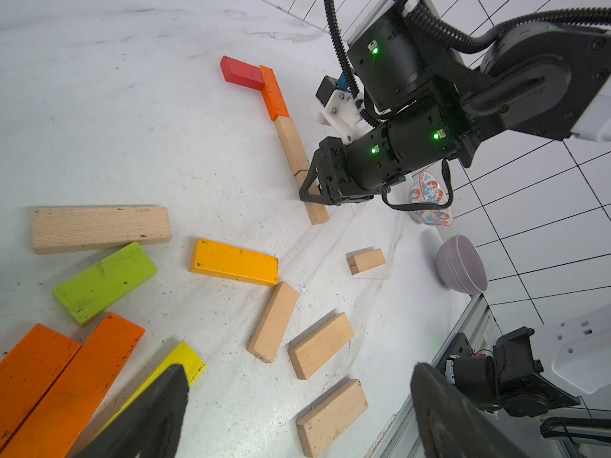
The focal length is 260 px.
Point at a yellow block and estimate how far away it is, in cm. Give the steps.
Location: (222, 261)
Edges: (193, 254), (277, 271)
Size in the image = √((277 - 193)² + (271 - 254)²) = 86 px
True size ≈ 9.1 cm
Depth = focal length · true size / size in the image = 260 · 9.1 / 86 = 27.5 cm
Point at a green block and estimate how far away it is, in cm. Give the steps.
Location: (101, 283)
Edges: (93, 265), (117, 299)
Size in the image = √((117 - 93)² + (299 - 265)²) = 42 px
True size ≈ 2.9 cm
Depth = focal length · true size / size in the image = 260 · 2.9 / 42 = 18.0 cm
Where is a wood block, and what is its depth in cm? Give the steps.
Location: (68, 229)
Edges: (101, 207), (102, 248)
Size in the image = √((102 - 101)² + (248 - 207)²) = 41 px
True size ≈ 3.1 cm
Depth = focal length · true size / size in the image = 260 · 3.1 / 41 = 19.7 cm
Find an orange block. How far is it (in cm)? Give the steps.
Location: (47, 434)
Edges: (56, 381), (94, 411)
Size in the image = √((94 - 56)² + (411 - 381)²) = 48 px
True size ≈ 2.9 cm
Depth = focal length · true size / size in the image = 260 · 2.9 / 48 = 15.7 cm
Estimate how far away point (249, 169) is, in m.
0.337
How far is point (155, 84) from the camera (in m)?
0.295
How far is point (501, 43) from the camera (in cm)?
18.0
